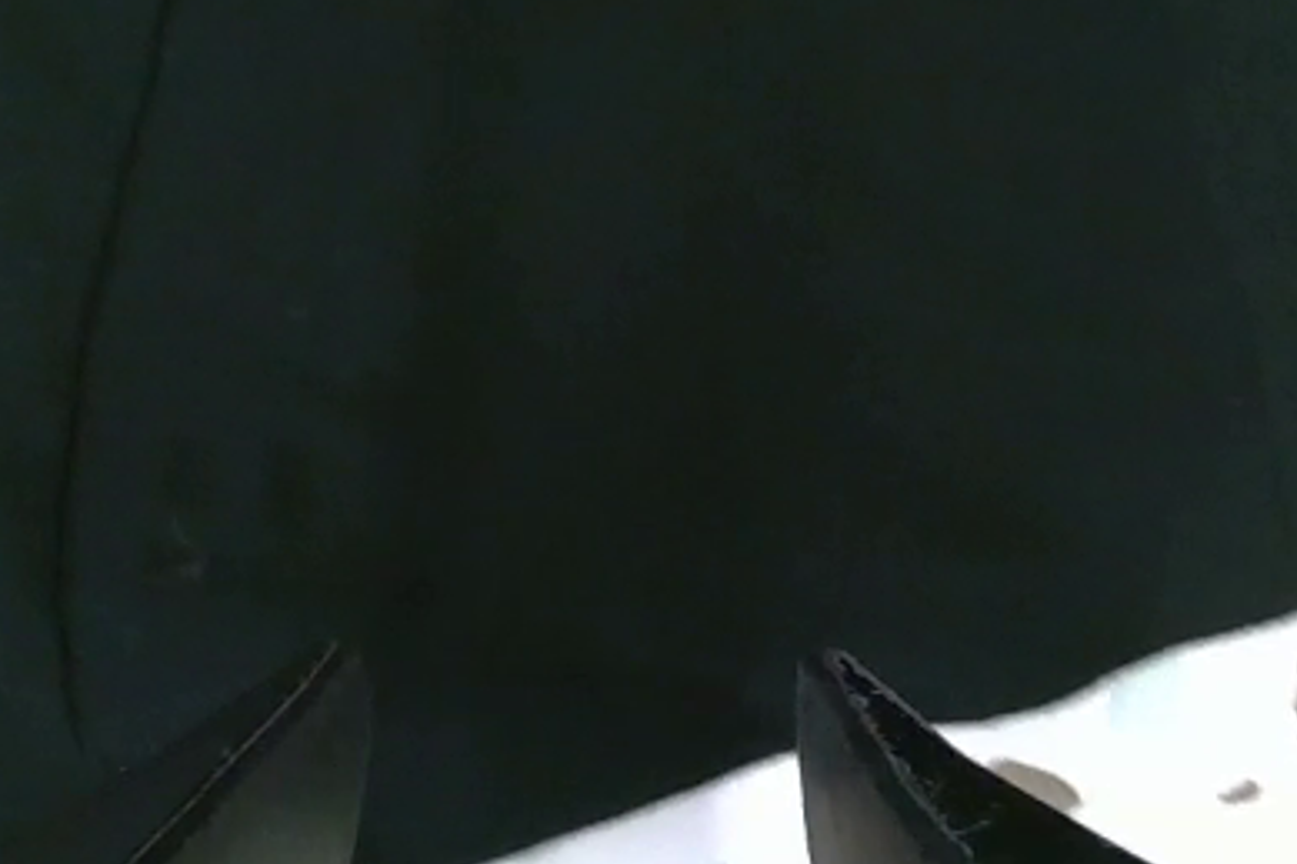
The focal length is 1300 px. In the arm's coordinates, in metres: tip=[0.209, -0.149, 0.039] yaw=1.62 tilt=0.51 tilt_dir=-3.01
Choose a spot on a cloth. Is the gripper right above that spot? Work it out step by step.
Cloth: at (588, 181)
Spot straight below the gripper: (600, 559)
Error right in the picture ≈ -0.001 m
Error up in the picture ≈ 0.051 m
Picture right, in the arm's axes = (cos(yaw), sin(yaw)) = (cos(1.62), sin(1.62)) = (-0.049, 0.999)
Picture up, in the arm's axes = (-sin(yaw), cos(yaw)) = (-0.999, -0.049)
Move = error right * picture right + error up * picture up = -0.001 * (-0.049, 0.999) + 0.051 * (-0.999, -0.049) = (-0.051, -0.003) m
Goal = tip + move = (0.209, -0.149) + (-0.051, -0.003) = (0.158, -0.152) m
Length of the move = sqrt((-0.051)^2 + (-0.003)^2) = 0.051 m
Lined up (within 0.02 m)? 0.051 >= 0.02, so no
